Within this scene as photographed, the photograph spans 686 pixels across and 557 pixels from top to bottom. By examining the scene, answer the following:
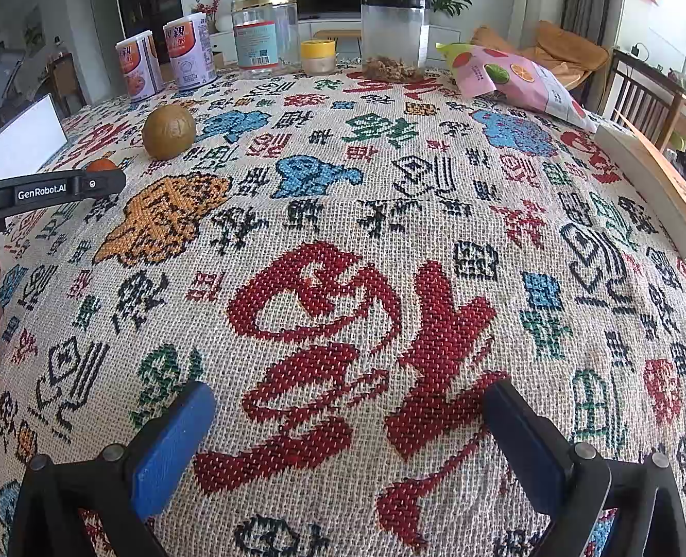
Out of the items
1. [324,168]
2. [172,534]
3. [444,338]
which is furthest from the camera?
[324,168]

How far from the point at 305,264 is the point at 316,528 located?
0.366 ft

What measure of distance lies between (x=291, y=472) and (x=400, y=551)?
46 mm

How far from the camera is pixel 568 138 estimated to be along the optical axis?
258 millimetres

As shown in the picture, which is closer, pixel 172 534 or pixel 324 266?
pixel 172 534

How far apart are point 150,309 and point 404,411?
12.4 cm

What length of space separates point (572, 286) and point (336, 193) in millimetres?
143

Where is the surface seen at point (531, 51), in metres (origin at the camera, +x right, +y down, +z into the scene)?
(1.168, -1.447, 1.348)

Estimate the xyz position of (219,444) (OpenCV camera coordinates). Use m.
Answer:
(-0.045, 0.059, 0.097)

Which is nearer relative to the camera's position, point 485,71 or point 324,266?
point 324,266

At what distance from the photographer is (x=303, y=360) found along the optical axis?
118 millimetres

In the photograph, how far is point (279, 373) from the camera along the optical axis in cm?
11.5

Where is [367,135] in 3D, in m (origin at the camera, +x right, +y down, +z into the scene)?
(0.019, -0.112, 0.230)

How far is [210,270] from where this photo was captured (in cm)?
14.8

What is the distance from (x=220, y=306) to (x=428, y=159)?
164 millimetres

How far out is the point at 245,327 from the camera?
128mm

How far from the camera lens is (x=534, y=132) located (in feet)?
0.838

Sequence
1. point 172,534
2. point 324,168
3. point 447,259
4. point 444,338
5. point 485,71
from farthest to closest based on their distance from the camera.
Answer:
point 485,71 > point 324,168 > point 447,259 > point 444,338 > point 172,534

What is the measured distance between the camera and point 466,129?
0.241 meters

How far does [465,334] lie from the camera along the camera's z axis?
12.3 centimetres

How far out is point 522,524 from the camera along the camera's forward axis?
72 millimetres

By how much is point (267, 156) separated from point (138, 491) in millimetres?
216

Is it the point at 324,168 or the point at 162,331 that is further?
the point at 324,168
